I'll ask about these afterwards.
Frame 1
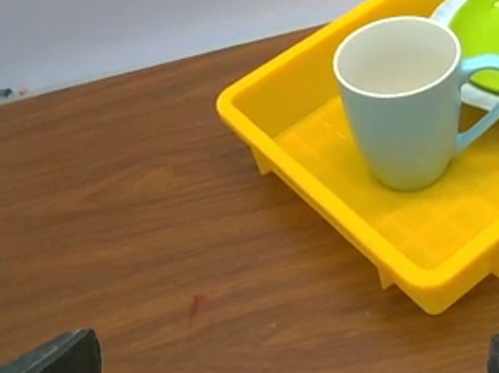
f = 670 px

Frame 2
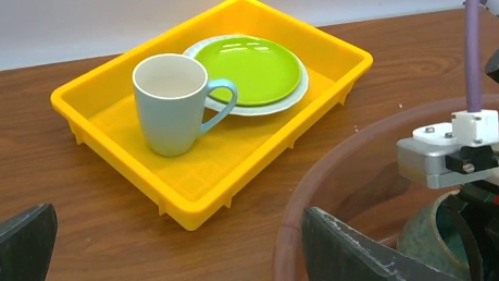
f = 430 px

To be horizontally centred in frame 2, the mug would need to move right.
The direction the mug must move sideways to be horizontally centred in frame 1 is left.
